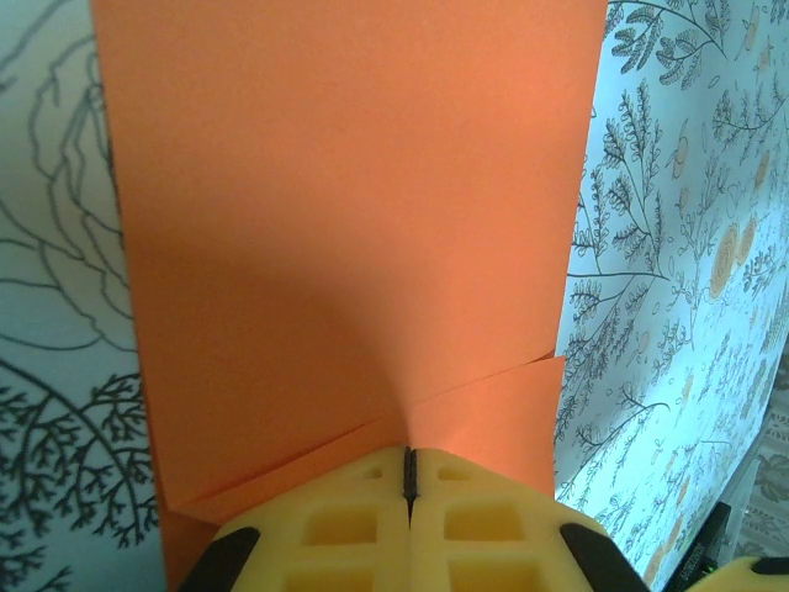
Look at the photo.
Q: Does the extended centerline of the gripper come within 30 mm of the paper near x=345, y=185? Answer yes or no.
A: no
